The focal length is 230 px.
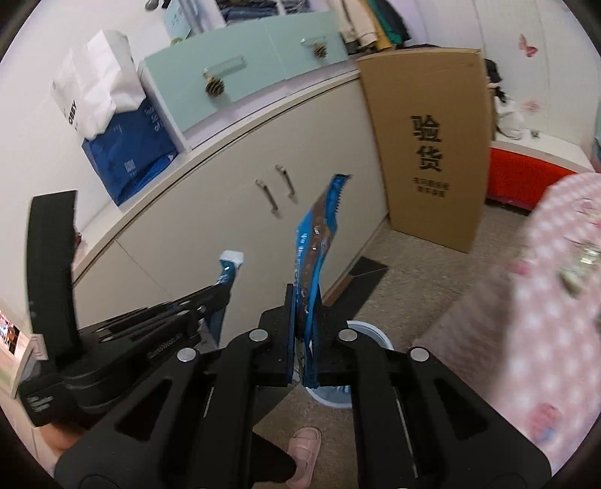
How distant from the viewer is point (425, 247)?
38.42 inches

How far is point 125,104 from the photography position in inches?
13.97

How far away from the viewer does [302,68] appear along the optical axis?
639 millimetres

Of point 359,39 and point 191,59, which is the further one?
point 359,39

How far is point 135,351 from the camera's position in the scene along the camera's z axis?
0.206ft

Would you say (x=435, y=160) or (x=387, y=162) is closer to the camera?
(x=435, y=160)

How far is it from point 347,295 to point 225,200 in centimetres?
67.3

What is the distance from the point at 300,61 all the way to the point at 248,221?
560 millimetres

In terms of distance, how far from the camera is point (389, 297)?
87.4 cm

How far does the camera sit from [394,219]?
42.19 inches

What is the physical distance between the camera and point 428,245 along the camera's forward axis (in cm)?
97.5

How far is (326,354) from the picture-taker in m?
0.073

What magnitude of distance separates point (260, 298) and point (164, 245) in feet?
1.127

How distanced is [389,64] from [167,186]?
0.731 meters

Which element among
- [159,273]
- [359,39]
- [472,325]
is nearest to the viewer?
[472,325]

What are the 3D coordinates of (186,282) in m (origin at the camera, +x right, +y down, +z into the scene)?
(-0.275, 0.121, 0.491)

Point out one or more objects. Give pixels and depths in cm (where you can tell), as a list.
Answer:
- white bin (370, 333)
- blue snack wrapper (317, 241): 11.6 cm

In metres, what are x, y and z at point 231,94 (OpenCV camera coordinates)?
(-0.190, -0.372, 0.529)
